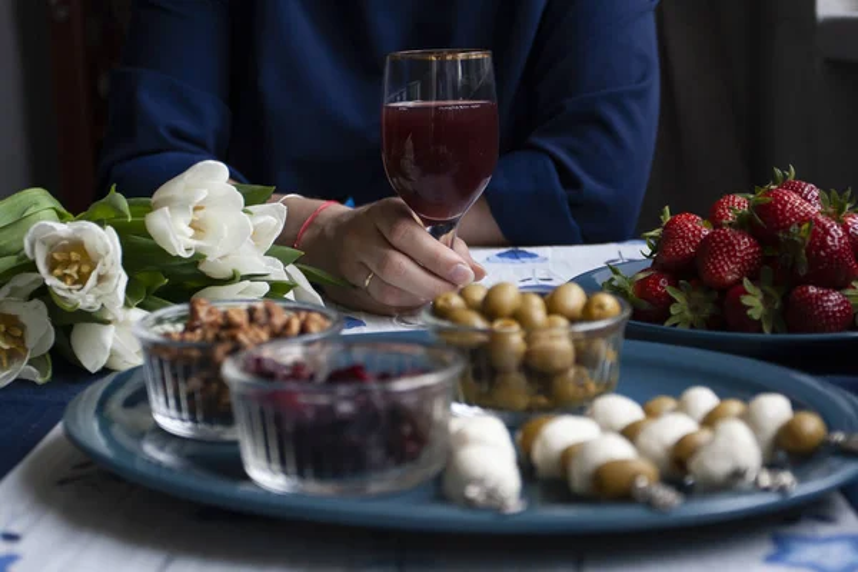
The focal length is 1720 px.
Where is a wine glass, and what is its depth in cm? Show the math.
Pixel: (439, 132)
Edge pixels: (411, 323), (439, 52)
Span in the image = sqrt((439 - 411)^2 + (323 - 52)^2) = 272 px
Real span ≈ 17.0 cm
Depth = focal length * real span / span in the image = 1720 * 17.0 / 272 = 107.5 cm
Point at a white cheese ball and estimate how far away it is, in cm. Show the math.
Pixel: (482, 476)
Edge pixels: (445, 468), (521, 486)
Span in the image = sqrt((521 - 445)^2 + (486 - 468)^2) = 78 px
Real span ≈ 2.9 cm
Depth = focal length * real span / span in the image = 1720 * 2.9 / 78 = 63.9 cm
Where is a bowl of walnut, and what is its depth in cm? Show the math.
Pixel: (205, 352)
Edge pixels: (148, 393), (321, 306)
Span in the image = sqrt((321 - 148)^2 + (393 - 306)^2) = 194 px
Real span ≈ 8.6 cm
Depth = focal length * real span / span in the image = 1720 * 8.6 / 194 = 76.2 cm
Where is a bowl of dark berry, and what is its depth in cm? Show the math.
Pixel: (343, 413)
Edge pixels: (238, 416), (449, 411)
Span in the image = sqrt((449 - 238)^2 + (416 - 411)^2) = 211 px
Real span ≈ 8.2 cm
Depth = focal length * real span / span in the image = 1720 * 8.2 / 211 = 66.8 cm
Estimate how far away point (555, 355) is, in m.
0.753
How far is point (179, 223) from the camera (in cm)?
91.0
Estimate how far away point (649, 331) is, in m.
0.931
